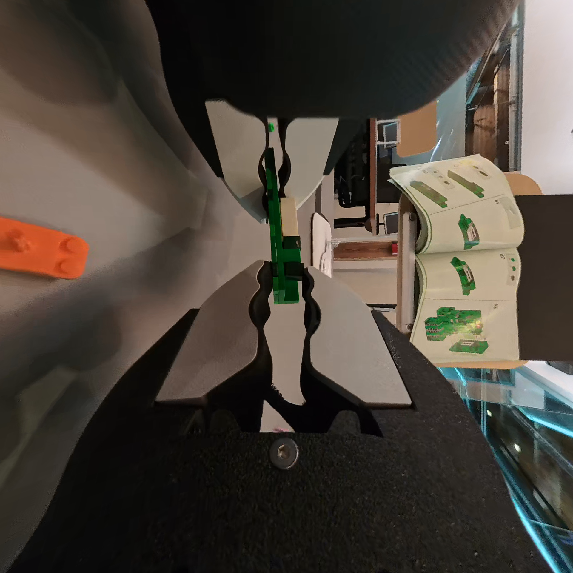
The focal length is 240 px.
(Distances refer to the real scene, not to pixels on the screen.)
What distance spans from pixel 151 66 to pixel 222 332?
5.98 inches

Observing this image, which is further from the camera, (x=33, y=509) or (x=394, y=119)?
(x=394, y=119)

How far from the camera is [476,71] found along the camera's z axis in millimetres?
3449

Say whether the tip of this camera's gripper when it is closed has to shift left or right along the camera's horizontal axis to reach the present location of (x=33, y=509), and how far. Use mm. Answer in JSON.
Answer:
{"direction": "left", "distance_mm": 92}

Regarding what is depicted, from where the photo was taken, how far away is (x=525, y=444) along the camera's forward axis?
12.470 ft

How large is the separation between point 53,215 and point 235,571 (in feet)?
0.398

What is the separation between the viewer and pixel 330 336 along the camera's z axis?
0.082 m

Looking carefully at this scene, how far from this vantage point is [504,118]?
3.270 meters

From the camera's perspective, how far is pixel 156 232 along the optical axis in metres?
0.134

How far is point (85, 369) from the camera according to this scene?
0.102 metres

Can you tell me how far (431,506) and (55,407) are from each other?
126 mm

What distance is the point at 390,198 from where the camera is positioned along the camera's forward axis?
2483 millimetres

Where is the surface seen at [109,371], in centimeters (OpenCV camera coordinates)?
(-8.2, 3.9, 11.1)

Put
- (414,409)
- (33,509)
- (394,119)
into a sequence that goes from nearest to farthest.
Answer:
1. (414,409)
2. (33,509)
3. (394,119)

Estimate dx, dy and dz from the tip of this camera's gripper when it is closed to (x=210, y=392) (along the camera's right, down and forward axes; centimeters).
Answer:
(-2.0, 3.8, -7.9)

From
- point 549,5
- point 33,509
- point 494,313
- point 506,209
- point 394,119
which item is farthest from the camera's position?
point 549,5

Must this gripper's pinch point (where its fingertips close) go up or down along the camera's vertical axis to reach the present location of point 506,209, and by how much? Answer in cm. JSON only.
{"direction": "up", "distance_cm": 11.6}

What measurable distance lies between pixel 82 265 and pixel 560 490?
557.1 centimetres

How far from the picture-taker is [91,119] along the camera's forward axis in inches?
4.07

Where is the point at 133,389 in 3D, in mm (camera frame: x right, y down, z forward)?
(-41, 28, 65)

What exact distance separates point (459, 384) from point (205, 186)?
4.289m

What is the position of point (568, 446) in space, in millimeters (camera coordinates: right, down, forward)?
(3585, 2029, 3058)

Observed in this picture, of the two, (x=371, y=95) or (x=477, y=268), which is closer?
(x=371, y=95)

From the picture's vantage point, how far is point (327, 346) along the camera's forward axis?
78mm

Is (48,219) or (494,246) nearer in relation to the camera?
(48,219)

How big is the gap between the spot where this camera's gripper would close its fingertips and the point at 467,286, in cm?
40.0

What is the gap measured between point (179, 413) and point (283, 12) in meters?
0.075
